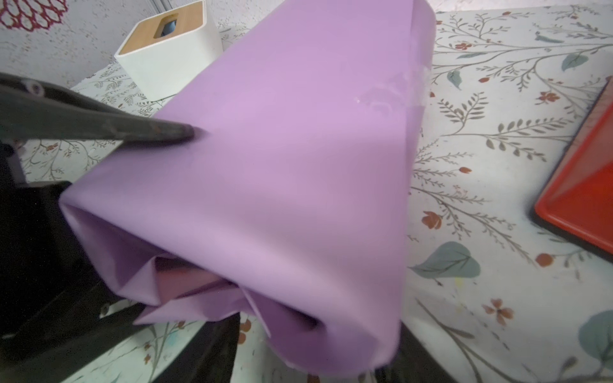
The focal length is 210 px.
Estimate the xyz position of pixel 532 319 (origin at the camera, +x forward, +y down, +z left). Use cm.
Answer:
(9.8, 5.7, -10.5)

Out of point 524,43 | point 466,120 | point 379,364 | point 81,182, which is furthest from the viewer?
point 524,43

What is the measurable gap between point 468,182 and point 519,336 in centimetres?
8.3

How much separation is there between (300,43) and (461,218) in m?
0.14

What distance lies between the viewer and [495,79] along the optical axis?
0.20 m

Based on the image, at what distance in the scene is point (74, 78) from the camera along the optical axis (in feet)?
1.56

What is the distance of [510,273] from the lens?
0.11 m

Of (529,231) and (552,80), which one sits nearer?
(529,231)

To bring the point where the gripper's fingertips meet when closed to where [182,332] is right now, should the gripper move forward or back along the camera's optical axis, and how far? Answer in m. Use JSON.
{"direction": "forward", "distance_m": 0.028}

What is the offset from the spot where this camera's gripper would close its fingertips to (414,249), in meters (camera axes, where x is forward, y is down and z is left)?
(0.031, -0.017, -0.064)

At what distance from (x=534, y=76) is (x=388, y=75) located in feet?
0.64

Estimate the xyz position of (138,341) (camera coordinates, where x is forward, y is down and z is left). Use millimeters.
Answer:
(125, 84, 97)

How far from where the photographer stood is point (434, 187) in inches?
5.78

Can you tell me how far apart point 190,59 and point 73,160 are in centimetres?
18.4

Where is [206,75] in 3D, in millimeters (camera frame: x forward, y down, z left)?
(139, -68, 63)

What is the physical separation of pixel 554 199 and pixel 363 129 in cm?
11.2

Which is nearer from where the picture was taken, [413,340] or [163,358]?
[413,340]

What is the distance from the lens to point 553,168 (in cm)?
13.9

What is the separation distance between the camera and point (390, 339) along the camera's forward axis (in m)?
0.06

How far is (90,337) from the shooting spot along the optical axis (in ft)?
0.27

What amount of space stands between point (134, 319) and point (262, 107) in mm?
104

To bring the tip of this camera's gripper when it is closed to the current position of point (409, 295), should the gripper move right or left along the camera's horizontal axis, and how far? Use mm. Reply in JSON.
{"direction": "right", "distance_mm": 55}

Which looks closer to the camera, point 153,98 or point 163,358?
point 163,358

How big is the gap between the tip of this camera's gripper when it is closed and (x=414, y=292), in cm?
6.1

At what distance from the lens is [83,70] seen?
1.591 ft

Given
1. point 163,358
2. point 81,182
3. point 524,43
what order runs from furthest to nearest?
point 524,43 > point 163,358 > point 81,182

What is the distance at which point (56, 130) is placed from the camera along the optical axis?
7.0 cm
